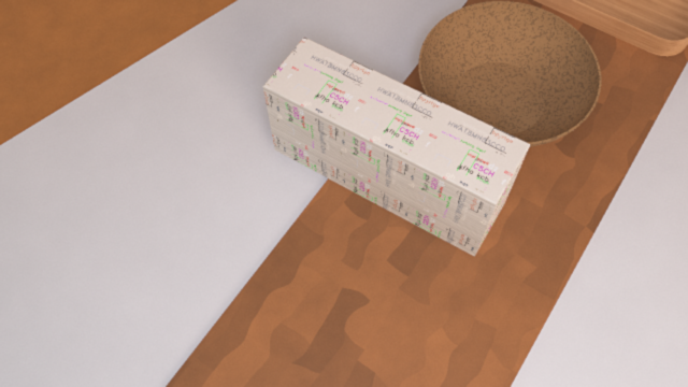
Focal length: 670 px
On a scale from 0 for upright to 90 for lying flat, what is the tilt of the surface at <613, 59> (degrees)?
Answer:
90
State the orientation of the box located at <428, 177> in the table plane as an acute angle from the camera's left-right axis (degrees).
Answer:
32
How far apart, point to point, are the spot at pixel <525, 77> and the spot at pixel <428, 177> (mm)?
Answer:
206
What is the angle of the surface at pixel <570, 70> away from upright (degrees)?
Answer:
43
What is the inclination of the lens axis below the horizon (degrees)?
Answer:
62
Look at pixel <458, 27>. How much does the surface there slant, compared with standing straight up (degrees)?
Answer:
35
